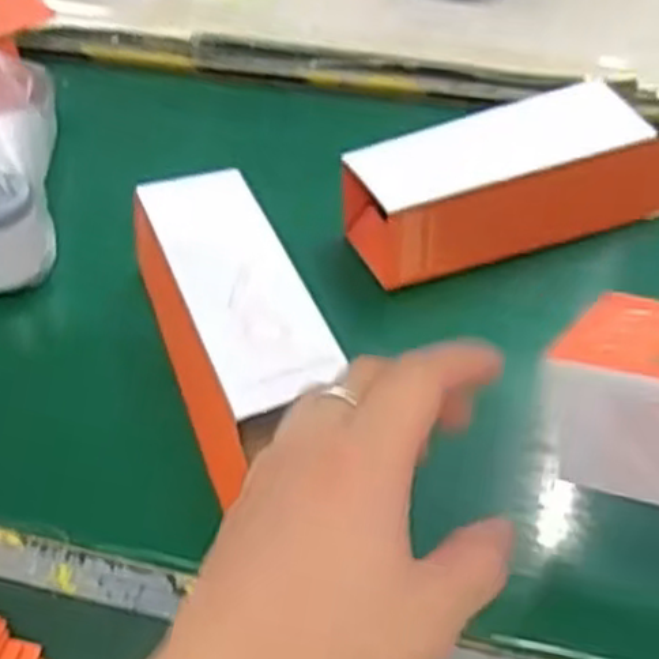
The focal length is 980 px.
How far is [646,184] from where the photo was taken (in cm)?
61.9

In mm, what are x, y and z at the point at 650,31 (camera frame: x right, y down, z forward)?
(230, -212, 759)

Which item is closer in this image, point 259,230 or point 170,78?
point 259,230

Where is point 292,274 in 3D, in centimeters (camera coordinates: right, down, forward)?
(-2.1, -2.9, 53.4)

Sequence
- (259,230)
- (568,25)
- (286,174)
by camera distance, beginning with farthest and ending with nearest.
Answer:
(568,25)
(286,174)
(259,230)

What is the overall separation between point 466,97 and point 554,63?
74mm

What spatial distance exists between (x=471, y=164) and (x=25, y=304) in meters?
0.292

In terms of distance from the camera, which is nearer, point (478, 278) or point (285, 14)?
point (478, 278)

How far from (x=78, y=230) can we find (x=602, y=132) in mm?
351

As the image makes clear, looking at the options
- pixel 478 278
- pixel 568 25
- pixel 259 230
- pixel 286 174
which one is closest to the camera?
pixel 259 230

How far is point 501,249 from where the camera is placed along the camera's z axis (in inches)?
23.89

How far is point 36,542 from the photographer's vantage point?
472 millimetres

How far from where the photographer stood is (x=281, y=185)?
68.1 cm

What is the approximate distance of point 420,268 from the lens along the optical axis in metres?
0.590

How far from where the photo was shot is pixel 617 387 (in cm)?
37.6

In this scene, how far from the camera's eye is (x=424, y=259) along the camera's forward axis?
0.587 meters

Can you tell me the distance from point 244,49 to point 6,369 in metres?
0.299

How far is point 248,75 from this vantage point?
2.424 feet

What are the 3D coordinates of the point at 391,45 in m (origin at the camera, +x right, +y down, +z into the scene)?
(0.044, -0.207, 0.754)

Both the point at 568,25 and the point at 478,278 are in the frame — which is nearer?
the point at 478,278

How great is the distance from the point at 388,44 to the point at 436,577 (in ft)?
1.803

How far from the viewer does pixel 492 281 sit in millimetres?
618

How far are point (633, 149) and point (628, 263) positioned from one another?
6.9 centimetres
